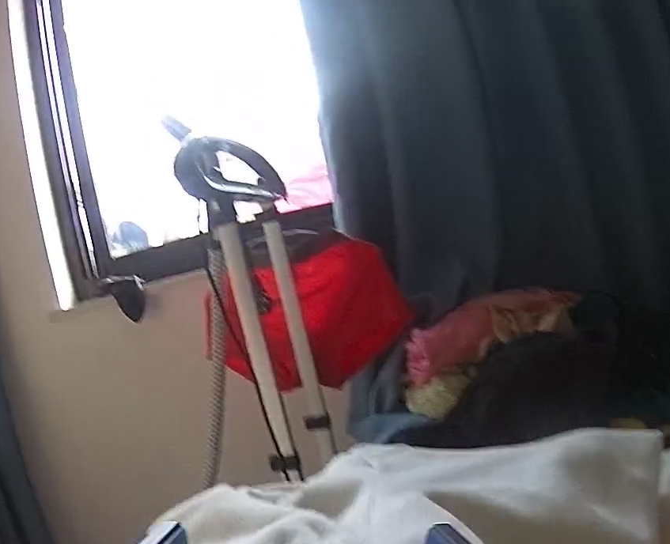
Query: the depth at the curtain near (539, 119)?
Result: 1.33 metres
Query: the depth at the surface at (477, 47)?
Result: 1.33 metres
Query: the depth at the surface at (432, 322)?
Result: 1.22 metres
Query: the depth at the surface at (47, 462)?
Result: 1.51 metres
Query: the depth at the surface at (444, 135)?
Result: 1.32 metres
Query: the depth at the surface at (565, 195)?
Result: 1.34 metres
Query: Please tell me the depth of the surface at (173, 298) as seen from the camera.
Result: 1.48 metres
